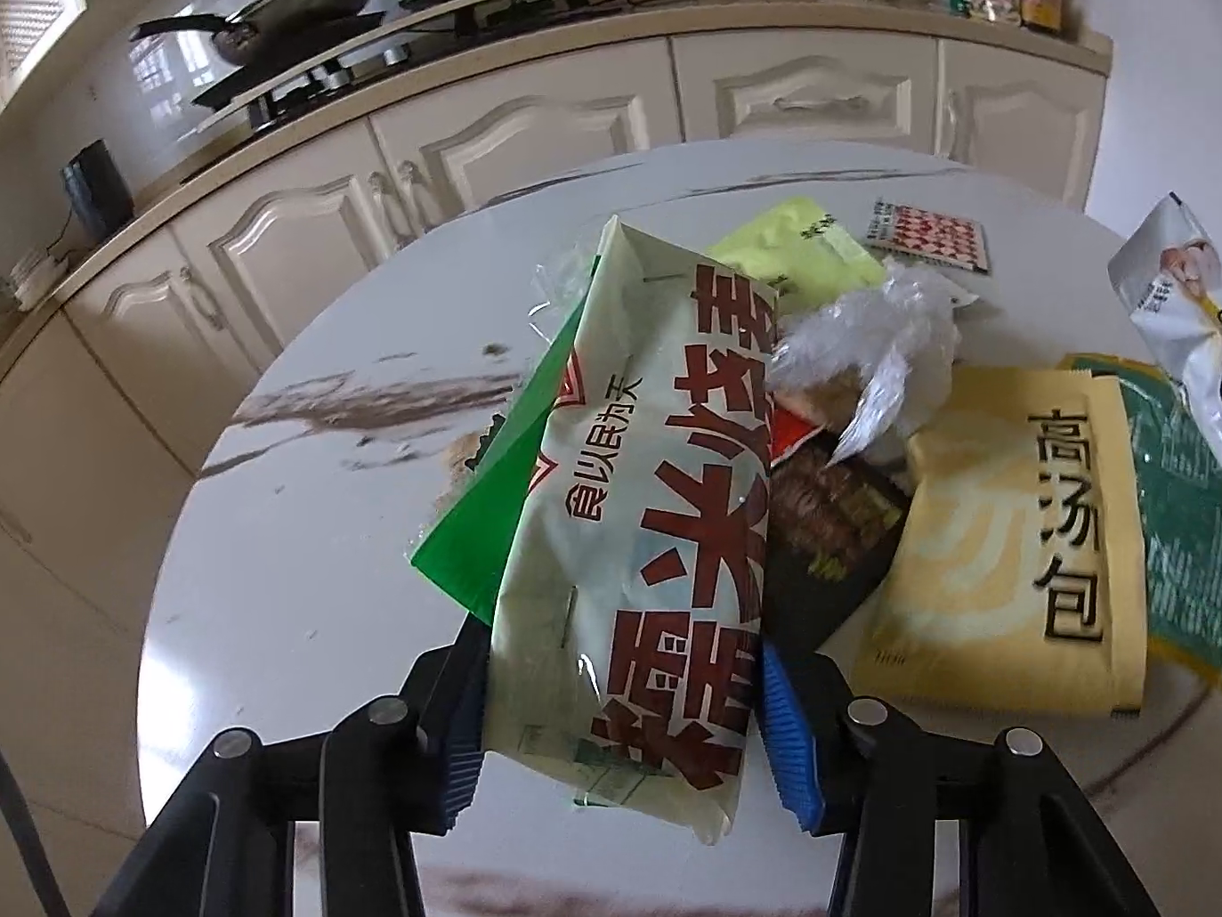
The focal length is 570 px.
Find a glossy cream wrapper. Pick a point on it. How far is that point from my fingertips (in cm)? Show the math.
Where the fingertips would meet: at (625, 610), depth ~ 13.1 cm
Glossy cream wrapper: at (631, 544), depth ~ 10.8 cm
Forward = object depth - fingertip depth = 10.8 - 13.1 = -2.3 cm
Right of the fingertips ~ 0.1 cm
Down from the fingertips ~ -1.9 cm
Distance = sqrt(forward**2 + right**2 + down**2) = sqrt((-2.3)**2 + 0.1**2 + (-1.9)**2) = 3.0 cm
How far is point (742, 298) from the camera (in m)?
0.149
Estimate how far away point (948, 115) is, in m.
0.650
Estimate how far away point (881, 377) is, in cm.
12.8
